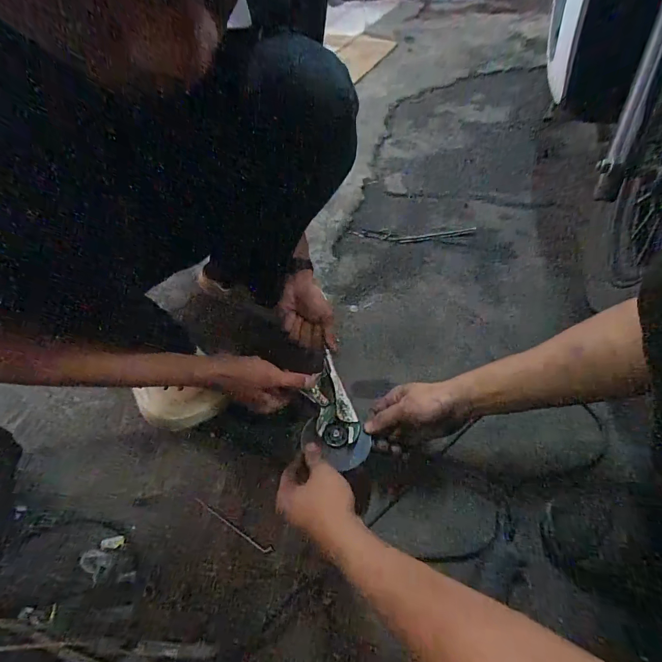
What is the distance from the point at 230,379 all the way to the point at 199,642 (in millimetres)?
282

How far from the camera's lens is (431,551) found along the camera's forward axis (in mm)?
429

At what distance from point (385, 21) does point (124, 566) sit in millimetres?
2408

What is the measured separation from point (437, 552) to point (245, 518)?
0.245 metres

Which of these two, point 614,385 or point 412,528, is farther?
point 412,528

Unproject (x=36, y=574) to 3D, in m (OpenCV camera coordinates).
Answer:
(-0.338, 0.279, 0.409)

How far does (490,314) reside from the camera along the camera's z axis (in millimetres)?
664

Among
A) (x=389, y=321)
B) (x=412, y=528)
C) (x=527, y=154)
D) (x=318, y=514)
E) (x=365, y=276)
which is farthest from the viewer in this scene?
(x=527, y=154)

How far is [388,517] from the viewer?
0.456m

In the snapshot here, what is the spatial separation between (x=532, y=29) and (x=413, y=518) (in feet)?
6.120

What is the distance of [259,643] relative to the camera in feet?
1.238

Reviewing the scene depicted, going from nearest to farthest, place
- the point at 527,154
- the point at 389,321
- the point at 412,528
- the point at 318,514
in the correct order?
1. the point at 318,514
2. the point at 412,528
3. the point at 389,321
4. the point at 527,154

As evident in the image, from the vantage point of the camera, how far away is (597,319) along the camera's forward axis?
1.262 ft

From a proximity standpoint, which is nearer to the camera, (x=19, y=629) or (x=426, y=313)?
(x=19, y=629)

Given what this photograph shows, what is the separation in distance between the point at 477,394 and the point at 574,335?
0.121 metres

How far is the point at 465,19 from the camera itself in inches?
74.87

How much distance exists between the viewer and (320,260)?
2.593ft

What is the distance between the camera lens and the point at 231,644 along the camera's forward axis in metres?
0.379

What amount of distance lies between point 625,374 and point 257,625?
0.478 meters

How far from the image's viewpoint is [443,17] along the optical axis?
1827 millimetres

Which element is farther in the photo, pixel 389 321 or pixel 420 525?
pixel 389 321

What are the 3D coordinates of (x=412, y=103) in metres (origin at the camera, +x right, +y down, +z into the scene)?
(0.286, -0.803, 1.253)

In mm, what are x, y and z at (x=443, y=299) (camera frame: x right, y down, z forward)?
(222, -62, 705)
